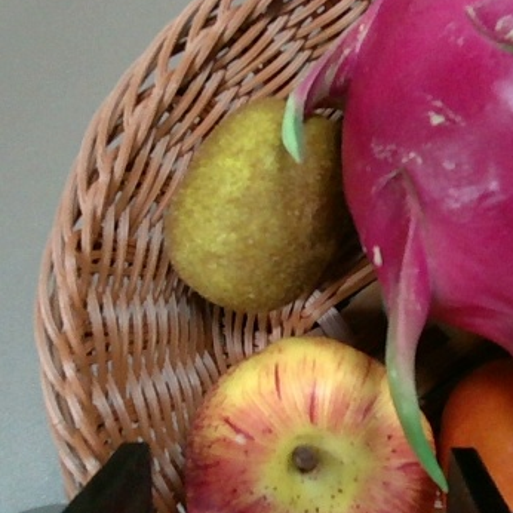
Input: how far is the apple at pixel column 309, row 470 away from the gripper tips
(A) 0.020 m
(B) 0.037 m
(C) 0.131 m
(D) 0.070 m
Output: A
